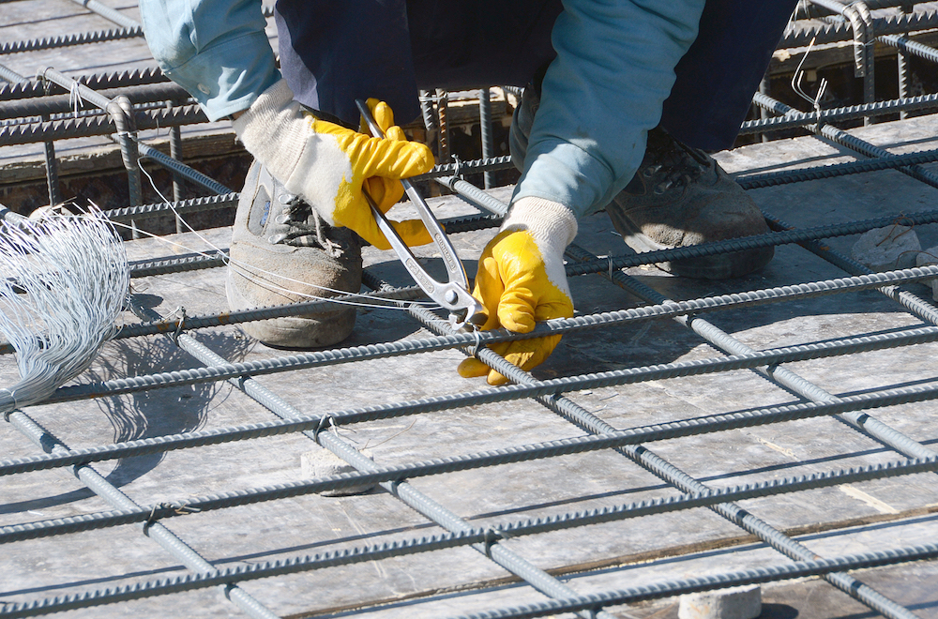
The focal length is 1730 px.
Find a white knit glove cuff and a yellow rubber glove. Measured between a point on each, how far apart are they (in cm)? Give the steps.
White knit glove cuff: at (274, 130), depth: about 155.8 cm
Yellow rubber glove: at (336, 162), depth: about 153.5 cm
Offset across the image: about 6.5 cm
Depth offset = 155.8 - 153.5 = 2.3 cm
Straight-line distance = sqrt(offset across the image^2 + depth offset^2) = sqrt(6.5^2 + 2.3^2) = 6.9 cm
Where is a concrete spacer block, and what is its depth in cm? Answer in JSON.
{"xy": [331, 468], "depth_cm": 139.4}
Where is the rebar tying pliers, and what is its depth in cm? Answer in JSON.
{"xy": [451, 261], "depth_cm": 151.6}
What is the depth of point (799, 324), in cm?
164.5
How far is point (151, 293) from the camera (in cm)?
177.9
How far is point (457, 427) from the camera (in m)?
1.504
